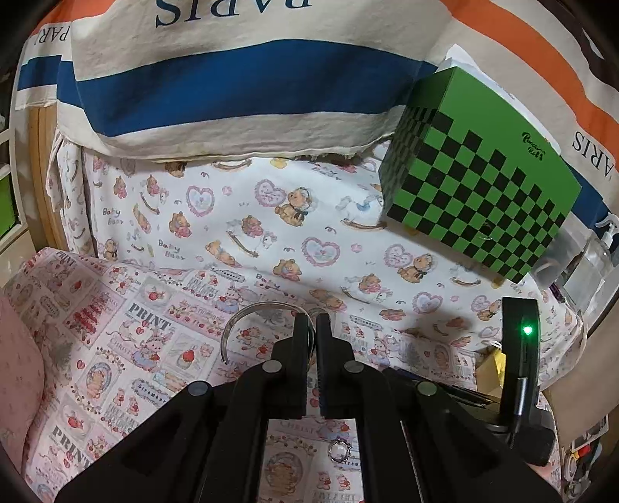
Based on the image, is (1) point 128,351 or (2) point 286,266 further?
(2) point 286,266

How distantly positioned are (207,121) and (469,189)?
0.692 feet

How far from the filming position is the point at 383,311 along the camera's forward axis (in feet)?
0.864

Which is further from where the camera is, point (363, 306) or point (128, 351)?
point (363, 306)

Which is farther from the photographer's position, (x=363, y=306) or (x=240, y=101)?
(x=363, y=306)

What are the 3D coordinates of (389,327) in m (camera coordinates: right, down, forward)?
(0.101, 0.086, 0.276)

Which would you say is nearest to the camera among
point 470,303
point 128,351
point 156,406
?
point 156,406

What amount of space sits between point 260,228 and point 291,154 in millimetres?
78

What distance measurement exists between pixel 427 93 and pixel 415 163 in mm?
74

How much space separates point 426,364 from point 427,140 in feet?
0.810

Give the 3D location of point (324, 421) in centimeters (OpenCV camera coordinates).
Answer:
(1.4, 13.5, 16.4)

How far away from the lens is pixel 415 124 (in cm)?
16.3

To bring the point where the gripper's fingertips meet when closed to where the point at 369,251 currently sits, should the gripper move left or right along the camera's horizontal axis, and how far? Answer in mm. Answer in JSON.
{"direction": "right", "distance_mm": 58}

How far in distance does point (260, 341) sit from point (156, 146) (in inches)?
8.19

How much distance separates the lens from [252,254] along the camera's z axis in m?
0.246

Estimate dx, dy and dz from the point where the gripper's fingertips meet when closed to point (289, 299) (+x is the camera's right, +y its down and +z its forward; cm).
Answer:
(-2.1, 1.2, 13.8)

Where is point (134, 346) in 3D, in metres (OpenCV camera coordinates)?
(-0.159, 0.081, 0.164)

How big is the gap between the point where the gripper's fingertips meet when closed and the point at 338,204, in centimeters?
11.0

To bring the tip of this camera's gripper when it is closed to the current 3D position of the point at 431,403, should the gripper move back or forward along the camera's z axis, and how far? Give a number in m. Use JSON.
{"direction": "back", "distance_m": 0.076}

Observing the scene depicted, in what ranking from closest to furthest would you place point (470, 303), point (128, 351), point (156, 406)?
point (156, 406), point (128, 351), point (470, 303)

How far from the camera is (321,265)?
23.5cm

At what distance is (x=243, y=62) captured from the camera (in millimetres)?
126

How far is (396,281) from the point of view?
229mm

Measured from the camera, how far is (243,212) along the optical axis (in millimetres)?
219

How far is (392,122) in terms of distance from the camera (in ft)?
0.751

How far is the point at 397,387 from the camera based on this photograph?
0.226 feet

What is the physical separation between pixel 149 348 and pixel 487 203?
31.2 cm
